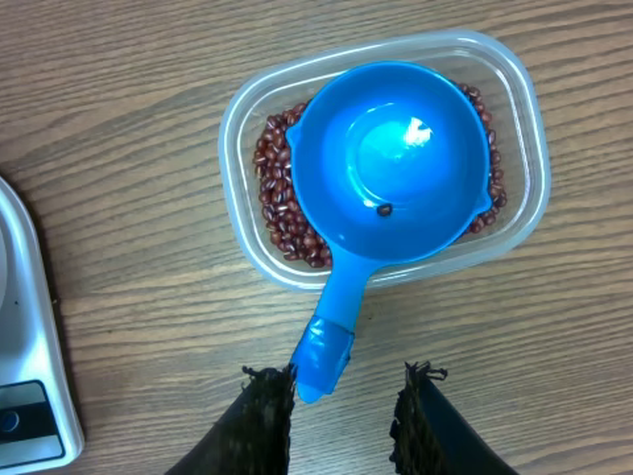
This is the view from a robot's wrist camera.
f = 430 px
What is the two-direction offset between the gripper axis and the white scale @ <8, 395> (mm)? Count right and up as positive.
(-219, -132)
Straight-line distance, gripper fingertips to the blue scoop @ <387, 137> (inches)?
5.9
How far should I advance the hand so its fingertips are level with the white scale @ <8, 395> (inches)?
5.1
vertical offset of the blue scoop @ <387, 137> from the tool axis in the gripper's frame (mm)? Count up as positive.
26
